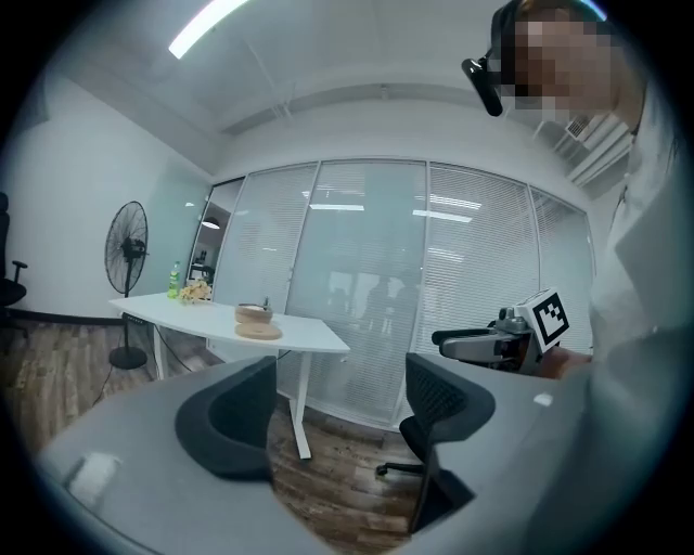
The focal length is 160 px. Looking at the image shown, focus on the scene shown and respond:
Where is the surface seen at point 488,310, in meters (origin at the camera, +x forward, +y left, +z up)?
(1.007, -1.077, -0.256)

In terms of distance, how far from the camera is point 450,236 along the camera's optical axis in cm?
115.6

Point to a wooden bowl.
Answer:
[255,318]

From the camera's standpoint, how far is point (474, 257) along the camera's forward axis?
108.8cm

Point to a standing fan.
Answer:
(130, 250)

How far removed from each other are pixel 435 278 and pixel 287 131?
261.6 centimetres

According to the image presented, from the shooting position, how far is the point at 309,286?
1.379 meters

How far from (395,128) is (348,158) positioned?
0.687 m

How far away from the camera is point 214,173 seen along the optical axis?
2012 millimetres

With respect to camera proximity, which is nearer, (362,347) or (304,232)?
(362,347)

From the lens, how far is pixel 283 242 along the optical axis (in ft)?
4.967

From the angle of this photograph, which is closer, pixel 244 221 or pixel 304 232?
pixel 304 232

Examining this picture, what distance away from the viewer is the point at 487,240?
1073mm

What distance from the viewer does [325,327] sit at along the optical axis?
1.079 m

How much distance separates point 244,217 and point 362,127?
1.753 m

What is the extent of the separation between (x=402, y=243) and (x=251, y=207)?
5.757 ft

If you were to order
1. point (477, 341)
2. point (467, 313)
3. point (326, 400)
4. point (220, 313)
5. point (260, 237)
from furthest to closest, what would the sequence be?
point (260, 237) → point (326, 400) → point (467, 313) → point (220, 313) → point (477, 341)

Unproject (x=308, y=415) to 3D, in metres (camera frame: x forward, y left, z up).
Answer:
(1.122, 0.328, -1.179)

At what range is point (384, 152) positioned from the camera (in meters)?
1.388
